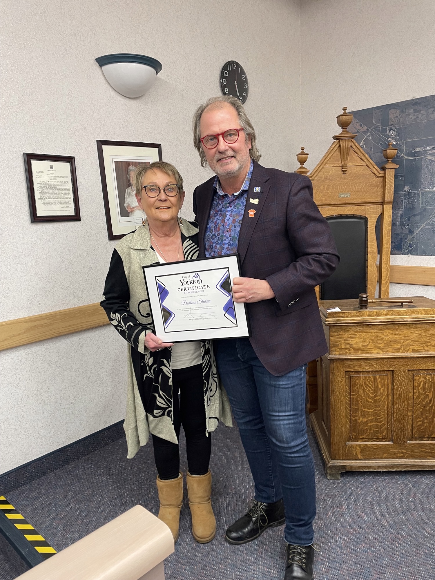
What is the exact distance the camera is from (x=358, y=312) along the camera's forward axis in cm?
204

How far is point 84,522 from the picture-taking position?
1998mm

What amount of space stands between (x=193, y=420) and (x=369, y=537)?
0.88 m

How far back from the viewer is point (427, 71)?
308cm

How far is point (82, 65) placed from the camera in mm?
2355

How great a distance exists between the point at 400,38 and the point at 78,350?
3.21 metres

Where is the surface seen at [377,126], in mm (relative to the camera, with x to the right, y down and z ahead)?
(1276, -1311, 3389)

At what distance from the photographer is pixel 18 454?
2.29 meters

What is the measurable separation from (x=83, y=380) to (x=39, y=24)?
194 centimetres

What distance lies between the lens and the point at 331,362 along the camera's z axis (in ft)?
6.91

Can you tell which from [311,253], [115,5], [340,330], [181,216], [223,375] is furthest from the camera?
[181,216]

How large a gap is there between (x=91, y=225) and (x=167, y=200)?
1038 millimetres

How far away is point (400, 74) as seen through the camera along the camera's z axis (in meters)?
3.22

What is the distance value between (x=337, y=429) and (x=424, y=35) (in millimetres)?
2835

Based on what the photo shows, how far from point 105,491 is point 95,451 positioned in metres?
0.44

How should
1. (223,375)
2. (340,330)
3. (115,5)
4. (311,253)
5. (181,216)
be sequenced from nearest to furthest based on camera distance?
1. (311,253)
2. (223,375)
3. (340,330)
4. (115,5)
5. (181,216)

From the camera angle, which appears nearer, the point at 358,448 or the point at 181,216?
the point at 358,448

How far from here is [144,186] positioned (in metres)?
1.62

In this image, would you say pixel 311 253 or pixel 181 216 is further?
pixel 181 216

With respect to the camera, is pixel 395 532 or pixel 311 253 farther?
pixel 395 532

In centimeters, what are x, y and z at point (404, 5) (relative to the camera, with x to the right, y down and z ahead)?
(138, -209, 312)

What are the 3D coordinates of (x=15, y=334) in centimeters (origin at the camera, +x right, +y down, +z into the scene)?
(-104, 23, 219)

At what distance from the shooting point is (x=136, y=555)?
0.47m
